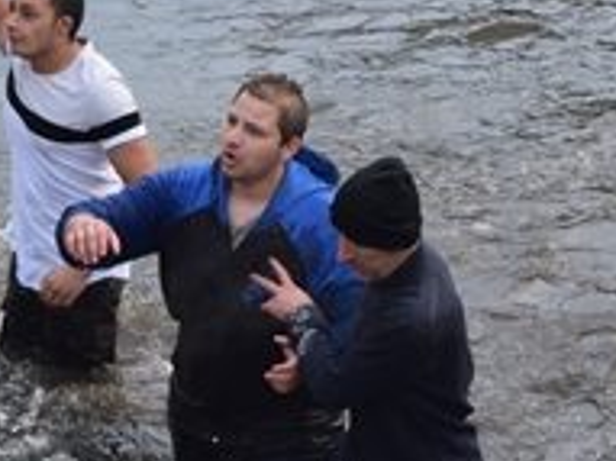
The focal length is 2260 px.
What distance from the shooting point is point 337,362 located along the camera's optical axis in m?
5.54

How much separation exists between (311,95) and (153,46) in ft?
3.12

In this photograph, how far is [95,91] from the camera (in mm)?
7046

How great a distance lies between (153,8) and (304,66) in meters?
1.05

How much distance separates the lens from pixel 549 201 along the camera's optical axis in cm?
928

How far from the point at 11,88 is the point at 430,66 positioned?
3.65m

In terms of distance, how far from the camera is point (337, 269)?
19.4 feet

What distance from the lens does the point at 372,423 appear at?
5737mm

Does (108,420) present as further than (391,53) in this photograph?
No

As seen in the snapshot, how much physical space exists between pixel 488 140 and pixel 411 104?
1.58 ft

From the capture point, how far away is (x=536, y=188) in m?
9.38

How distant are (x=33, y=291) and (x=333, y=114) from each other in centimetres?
255

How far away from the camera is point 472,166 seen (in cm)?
955

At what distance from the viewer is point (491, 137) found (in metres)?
9.81

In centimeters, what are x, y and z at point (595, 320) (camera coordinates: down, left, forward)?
(34, -106, 837)

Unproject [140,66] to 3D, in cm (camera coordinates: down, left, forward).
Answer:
(-74, 75, 1049)

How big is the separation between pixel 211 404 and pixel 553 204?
10.8ft

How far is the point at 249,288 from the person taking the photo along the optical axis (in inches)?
238

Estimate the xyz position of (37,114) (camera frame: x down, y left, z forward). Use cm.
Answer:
(-35, 81, 710)
